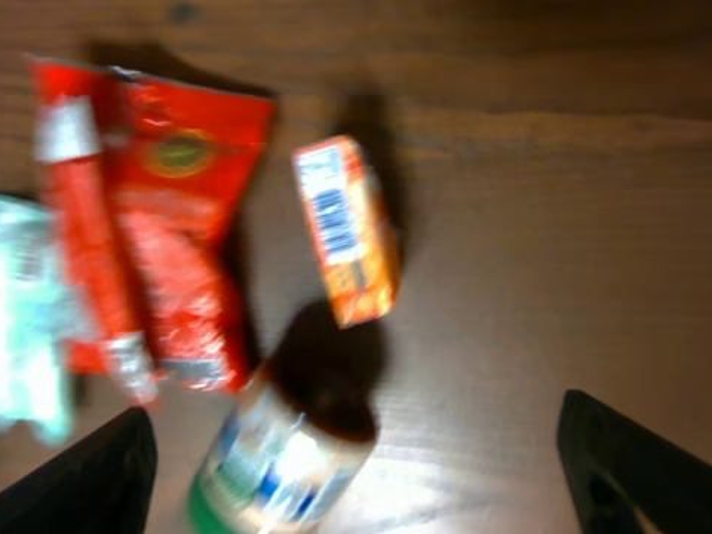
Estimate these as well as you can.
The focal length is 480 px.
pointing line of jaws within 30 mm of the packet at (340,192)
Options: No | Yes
Yes
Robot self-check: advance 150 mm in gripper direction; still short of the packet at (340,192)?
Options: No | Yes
No
